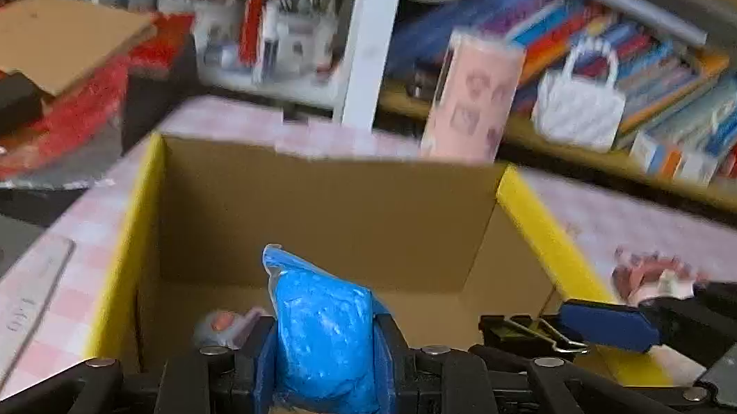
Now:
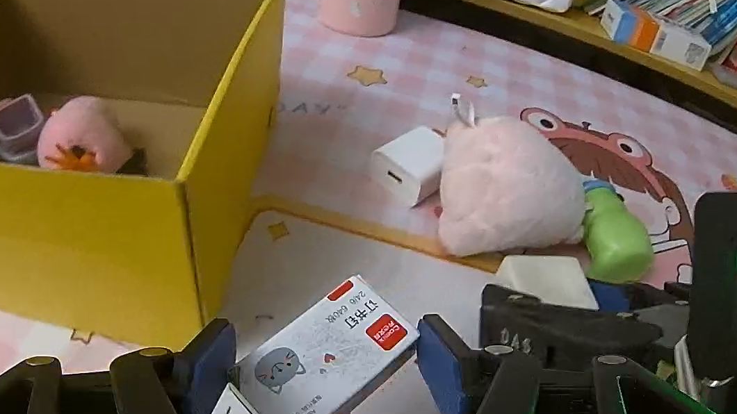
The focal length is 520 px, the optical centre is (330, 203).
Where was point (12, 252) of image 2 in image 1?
out of view
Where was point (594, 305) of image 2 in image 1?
out of view
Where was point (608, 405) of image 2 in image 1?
on the gripper
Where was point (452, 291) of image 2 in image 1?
out of view
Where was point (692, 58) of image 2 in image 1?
[703, 175]
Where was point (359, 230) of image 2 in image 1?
hidden
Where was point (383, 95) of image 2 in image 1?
hidden
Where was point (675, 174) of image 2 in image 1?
hidden
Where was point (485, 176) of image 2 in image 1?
hidden
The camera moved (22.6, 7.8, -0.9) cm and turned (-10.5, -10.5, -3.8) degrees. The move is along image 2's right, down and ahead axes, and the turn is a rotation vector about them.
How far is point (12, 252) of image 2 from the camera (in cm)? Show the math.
In image 1: out of view, so can't triangulate
Estimated depth ≈ 20.5 cm
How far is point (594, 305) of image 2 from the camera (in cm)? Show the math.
In image 1: out of view, so can't triangulate
Estimated depth ≈ 26.8 cm
